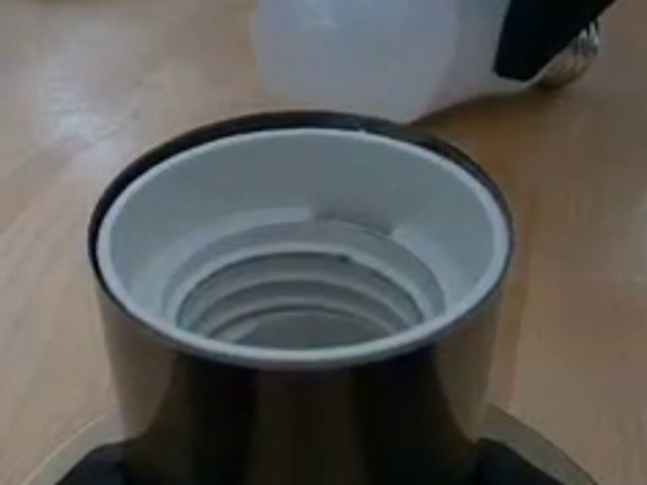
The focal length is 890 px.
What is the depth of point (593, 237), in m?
0.211
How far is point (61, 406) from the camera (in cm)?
18.3
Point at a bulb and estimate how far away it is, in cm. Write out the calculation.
Position in the image: (382, 4)
Edge pixels: (254, 26), (508, 0)
Span in the image = sqrt((508 - 254)**2 + (26 - 0)**2) = 255 px
True span ~ 6.9 cm
Distance = focal length * true span / span in the image = 890 * 6.9 / 255 = 24.1 cm
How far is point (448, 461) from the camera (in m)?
0.091
